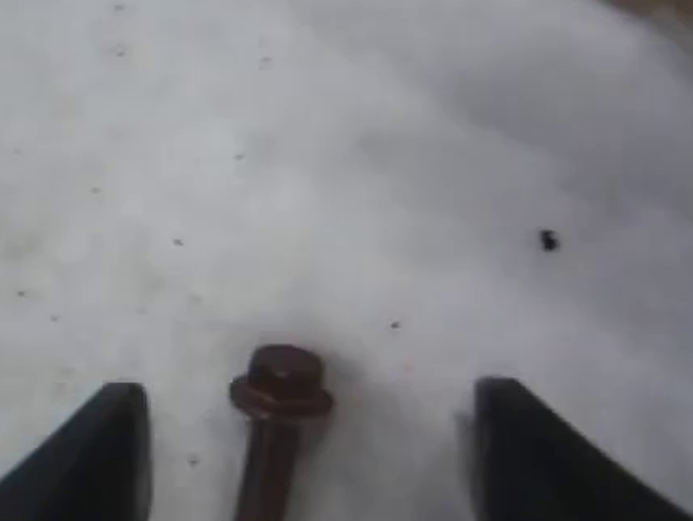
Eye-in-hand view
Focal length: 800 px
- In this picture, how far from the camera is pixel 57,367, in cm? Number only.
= 16.6
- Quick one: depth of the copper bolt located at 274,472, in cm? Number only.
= 15.9
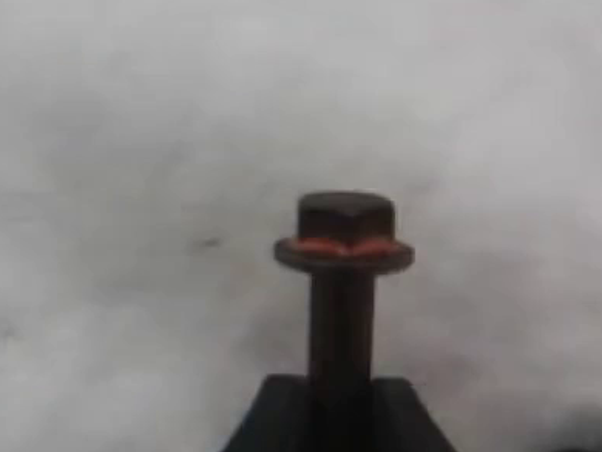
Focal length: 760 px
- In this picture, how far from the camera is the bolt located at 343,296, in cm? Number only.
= 10.3
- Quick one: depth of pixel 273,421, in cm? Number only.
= 9.8
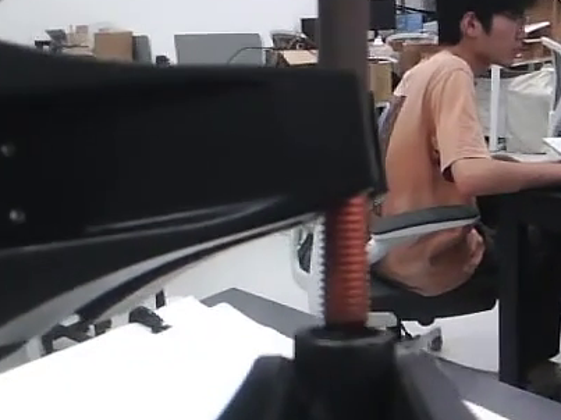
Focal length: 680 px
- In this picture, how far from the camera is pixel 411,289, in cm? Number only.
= 165.1
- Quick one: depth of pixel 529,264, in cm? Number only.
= 149.1
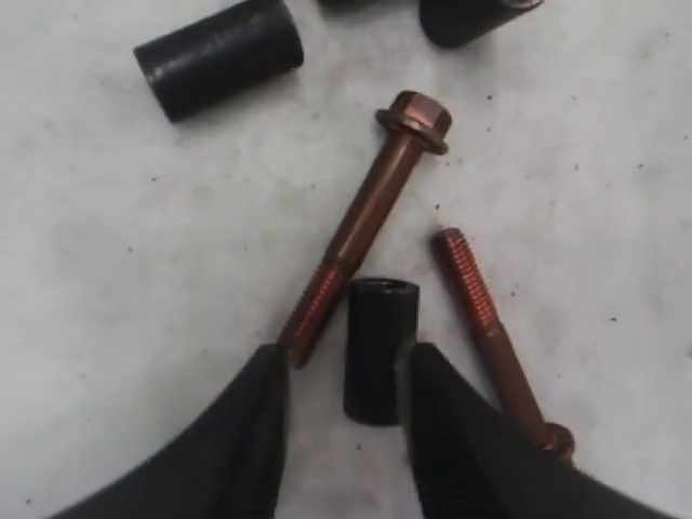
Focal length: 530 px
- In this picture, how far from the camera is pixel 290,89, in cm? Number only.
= 13.3
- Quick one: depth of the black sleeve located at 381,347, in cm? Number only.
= 12.8
